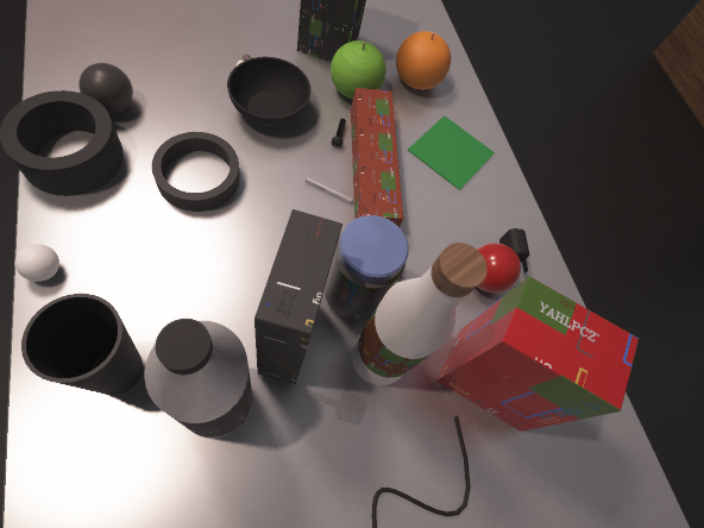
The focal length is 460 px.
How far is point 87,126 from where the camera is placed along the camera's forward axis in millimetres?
534

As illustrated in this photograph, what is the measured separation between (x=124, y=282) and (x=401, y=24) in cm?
55.9

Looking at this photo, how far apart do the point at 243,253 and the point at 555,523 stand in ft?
1.359

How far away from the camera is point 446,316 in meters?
0.327

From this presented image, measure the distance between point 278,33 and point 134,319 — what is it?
0.454 metres

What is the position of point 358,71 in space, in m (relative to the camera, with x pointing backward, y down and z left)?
(-0.581, -0.242, -0.008)

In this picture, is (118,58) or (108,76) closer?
(108,76)

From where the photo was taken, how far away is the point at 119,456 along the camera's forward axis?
40.9 centimetres

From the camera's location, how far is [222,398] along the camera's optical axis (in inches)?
11.89

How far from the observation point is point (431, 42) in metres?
0.609

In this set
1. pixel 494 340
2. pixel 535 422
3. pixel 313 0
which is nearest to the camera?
pixel 494 340

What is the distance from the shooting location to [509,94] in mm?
1633

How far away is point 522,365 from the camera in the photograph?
367 millimetres

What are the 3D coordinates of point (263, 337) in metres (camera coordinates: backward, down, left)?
(-0.338, 0.053, 0.065)

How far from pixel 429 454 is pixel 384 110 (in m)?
0.403

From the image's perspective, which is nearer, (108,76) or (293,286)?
(293,286)

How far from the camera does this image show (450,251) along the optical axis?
0.935ft

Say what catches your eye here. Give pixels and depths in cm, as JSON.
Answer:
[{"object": "bottle", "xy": [206, 385], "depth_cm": 28.6}, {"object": "ball", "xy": [37, 262], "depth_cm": 43.5}, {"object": "jar", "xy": [365, 265], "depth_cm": 40.2}]
